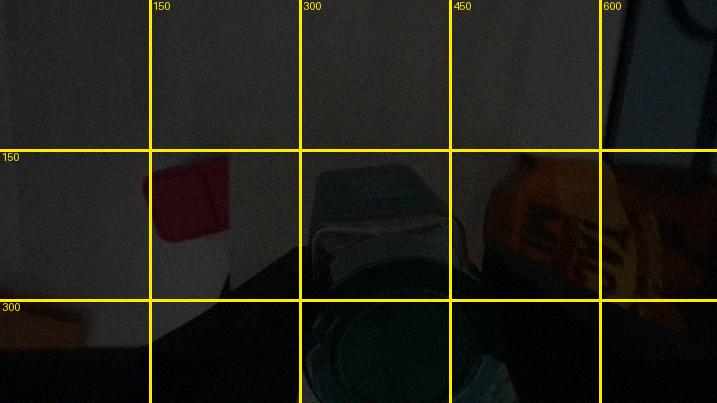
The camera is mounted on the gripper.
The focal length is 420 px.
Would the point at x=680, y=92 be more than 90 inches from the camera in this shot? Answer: no
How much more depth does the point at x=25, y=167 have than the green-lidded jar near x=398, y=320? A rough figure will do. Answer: Around 9 inches, I think.
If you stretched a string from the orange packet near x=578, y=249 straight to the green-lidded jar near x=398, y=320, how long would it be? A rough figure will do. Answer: Just about 4 inches.
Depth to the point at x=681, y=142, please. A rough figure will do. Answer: Estimated at 49 inches.
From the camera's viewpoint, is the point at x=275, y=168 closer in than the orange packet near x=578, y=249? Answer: no
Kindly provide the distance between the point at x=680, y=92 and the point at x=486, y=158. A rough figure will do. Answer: Around 54 inches, point to point.
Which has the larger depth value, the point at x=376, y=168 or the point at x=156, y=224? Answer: The point at x=156, y=224 is more distant.
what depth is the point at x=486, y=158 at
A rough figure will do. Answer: About 8 inches from the camera.
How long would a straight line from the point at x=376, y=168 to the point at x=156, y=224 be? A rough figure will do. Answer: Around 7 inches, point to point.
